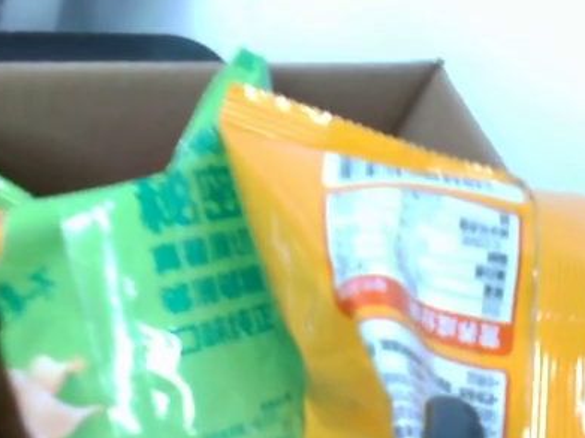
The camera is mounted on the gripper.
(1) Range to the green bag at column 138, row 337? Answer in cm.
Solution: ~23.6 cm.
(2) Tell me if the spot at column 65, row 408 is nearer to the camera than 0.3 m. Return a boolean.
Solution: True
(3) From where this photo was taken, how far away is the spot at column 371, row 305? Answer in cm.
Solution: ~18.4 cm.
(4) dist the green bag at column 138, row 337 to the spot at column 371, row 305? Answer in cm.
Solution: ~7.7 cm.
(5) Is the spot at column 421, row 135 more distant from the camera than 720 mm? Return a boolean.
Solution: False
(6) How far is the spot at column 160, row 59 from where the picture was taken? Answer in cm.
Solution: ~55.4 cm.
